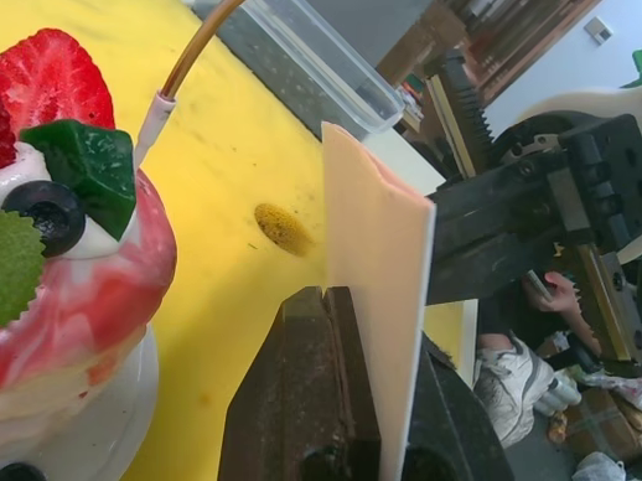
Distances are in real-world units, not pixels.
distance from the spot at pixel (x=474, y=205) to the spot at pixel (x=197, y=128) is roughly 0.199 m
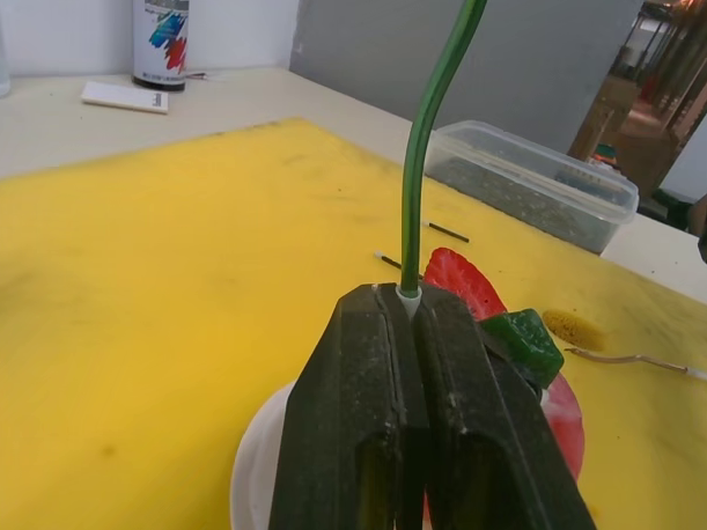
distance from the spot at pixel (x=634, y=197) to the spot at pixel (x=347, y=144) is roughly 0.305 m
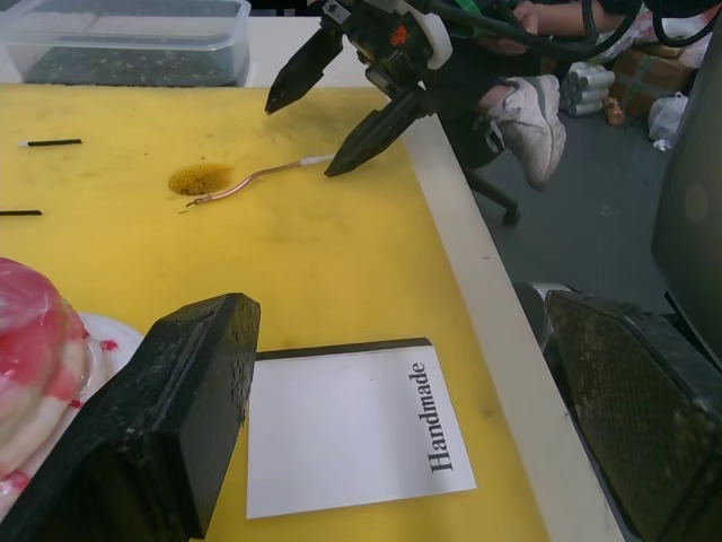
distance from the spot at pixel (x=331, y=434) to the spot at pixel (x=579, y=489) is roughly 0.104 m
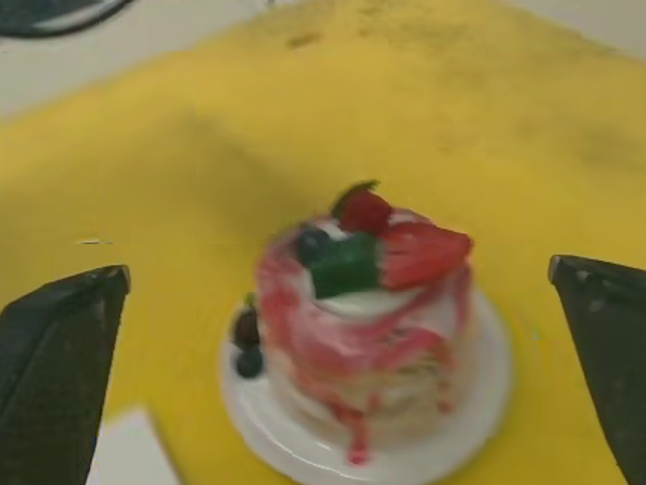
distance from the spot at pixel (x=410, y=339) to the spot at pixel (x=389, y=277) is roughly 0.021 m
